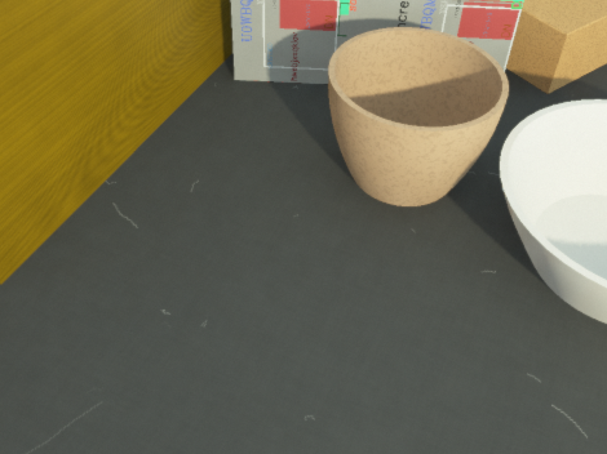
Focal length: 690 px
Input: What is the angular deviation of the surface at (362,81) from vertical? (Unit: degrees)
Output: 12
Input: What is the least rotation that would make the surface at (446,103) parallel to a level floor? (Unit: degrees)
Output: 74
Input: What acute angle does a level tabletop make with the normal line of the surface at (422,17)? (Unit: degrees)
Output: 0
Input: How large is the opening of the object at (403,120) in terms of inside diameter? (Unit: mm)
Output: 84
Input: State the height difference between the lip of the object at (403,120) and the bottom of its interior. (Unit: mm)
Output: 56
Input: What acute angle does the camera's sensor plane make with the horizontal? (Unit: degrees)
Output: 43
